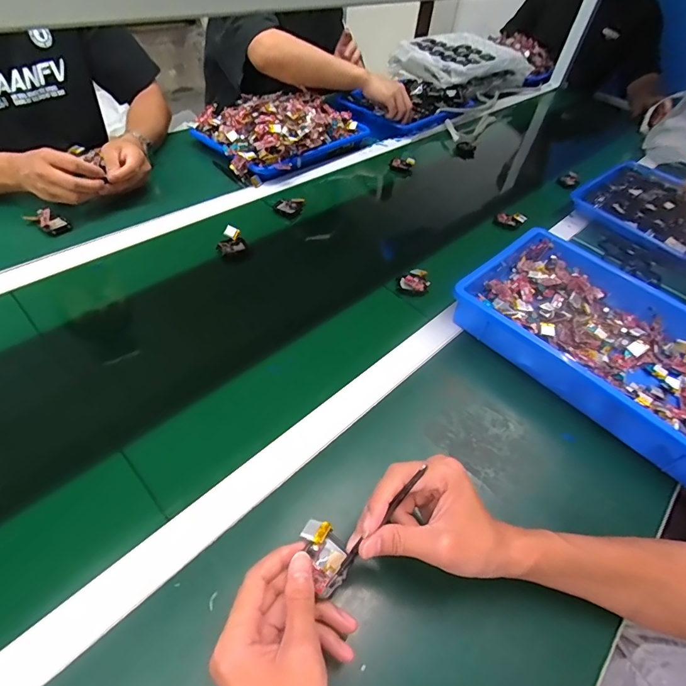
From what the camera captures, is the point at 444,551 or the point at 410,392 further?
the point at 410,392

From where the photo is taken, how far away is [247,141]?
2.544 ft

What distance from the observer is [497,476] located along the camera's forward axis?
43.6 centimetres

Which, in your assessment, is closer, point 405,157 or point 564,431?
point 564,431

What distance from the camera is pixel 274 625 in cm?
30.1

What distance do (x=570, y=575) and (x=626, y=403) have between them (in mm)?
209

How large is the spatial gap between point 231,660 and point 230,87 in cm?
118.9

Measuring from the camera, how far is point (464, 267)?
32.70 inches

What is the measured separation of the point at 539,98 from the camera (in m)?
1.327

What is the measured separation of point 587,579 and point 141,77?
1.095 metres

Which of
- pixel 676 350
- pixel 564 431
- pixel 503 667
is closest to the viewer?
pixel 503 667

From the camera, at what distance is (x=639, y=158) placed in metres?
1.063

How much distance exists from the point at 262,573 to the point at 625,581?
11.49 inches

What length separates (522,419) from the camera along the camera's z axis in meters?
0.497

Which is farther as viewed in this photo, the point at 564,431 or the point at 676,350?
the point at 676,350

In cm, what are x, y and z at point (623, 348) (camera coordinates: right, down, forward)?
(38.9, 0.8, 56.0)

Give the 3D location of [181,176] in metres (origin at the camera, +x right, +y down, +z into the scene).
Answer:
(-0.316, -0.326, 0.792)

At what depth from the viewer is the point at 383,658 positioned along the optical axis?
324 millimetres

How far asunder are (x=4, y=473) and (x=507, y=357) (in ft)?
2.800

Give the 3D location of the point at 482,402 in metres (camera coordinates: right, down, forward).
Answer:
(0.170, 0.072, 0.493)

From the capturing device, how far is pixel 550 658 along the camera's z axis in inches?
13.03

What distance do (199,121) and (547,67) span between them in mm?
1213

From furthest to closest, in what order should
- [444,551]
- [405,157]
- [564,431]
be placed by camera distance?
[405,157], [564,431], [444,551]
